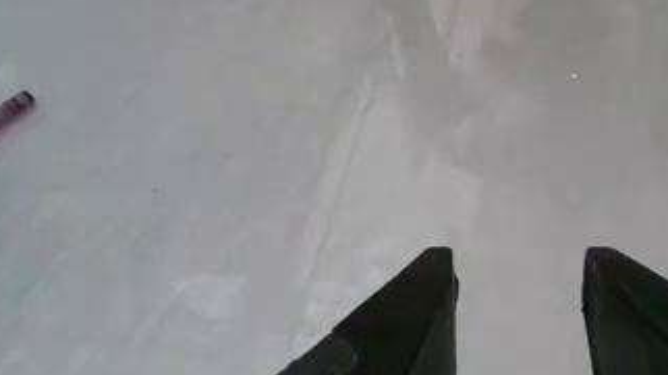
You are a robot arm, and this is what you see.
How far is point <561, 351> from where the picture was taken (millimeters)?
251 mm or so.
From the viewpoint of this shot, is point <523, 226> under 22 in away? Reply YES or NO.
YES
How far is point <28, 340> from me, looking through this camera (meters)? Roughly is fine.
The camera is 0.30 m from point <28, 340>.
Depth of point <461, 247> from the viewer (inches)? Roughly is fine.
Roughly 11 in from the viewpoint.
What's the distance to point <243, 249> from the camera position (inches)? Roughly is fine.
Maybe 12 in.
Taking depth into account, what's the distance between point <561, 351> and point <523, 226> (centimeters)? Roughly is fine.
I get 6 cm.
